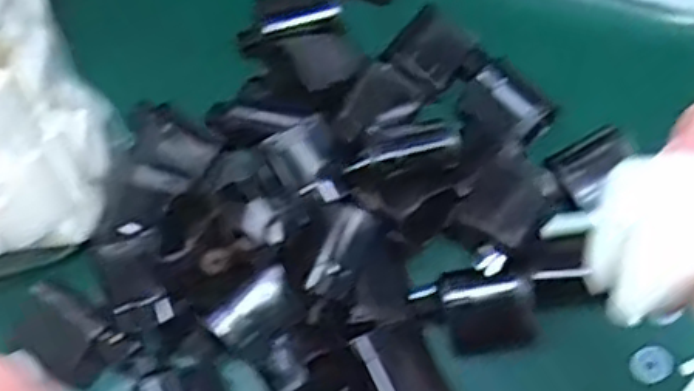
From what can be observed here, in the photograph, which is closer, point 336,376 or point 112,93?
point 336,376

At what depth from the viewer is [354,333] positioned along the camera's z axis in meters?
0.436

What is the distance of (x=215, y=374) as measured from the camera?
0.453 m

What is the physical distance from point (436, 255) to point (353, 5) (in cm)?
15.4

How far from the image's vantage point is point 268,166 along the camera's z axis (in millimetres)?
468

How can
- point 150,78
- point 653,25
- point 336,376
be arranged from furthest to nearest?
point 150,78
point 653,25
point 336,376

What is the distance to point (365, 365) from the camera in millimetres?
426

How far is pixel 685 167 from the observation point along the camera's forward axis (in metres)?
0.197

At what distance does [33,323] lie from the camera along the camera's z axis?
0.464 metres

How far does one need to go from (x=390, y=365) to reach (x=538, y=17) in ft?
0.757

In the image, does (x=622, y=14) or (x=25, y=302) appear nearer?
(x=25, y=302)

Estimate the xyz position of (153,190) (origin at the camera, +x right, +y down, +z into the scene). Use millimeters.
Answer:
(-90, -2, 463)

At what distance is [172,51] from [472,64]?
195 mm

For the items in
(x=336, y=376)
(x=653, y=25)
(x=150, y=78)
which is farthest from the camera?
(x=150, y=78)

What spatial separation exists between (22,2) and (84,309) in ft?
0.470

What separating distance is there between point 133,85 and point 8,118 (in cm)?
17.8

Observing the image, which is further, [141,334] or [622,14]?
[622,14]

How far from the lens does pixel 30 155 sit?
43.7cm

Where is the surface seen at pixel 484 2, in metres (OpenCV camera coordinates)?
(0.081, -0.112, 0.538)

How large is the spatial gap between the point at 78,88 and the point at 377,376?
20.6cm

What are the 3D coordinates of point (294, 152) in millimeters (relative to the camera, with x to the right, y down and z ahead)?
(-26, -22, 493)

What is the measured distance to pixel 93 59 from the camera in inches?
23.66

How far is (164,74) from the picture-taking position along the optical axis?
59.4 cm
